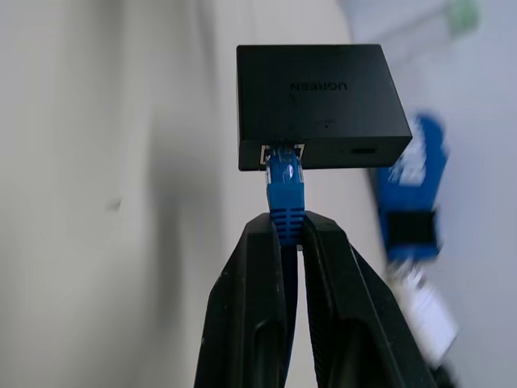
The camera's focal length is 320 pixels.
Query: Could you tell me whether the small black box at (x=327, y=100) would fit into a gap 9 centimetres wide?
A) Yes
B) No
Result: A
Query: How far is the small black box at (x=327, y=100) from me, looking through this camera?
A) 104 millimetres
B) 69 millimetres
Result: A
